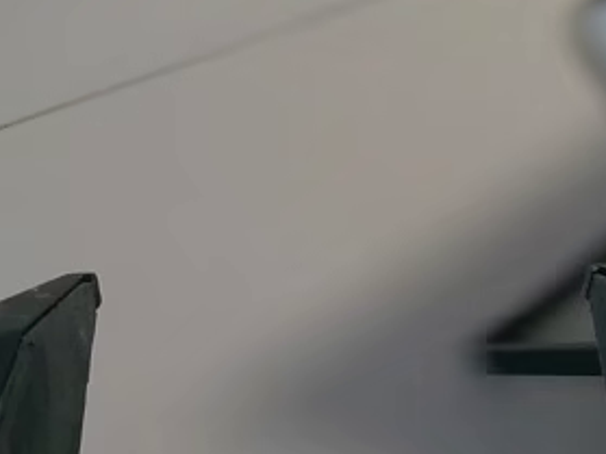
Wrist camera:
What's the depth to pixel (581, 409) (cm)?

27.9 cm

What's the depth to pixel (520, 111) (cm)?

41.5 cm

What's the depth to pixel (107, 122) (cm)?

43.4 cm

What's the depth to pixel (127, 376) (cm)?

29.9 cm

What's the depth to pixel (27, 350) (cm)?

9.7 cm

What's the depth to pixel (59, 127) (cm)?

43.2 cm

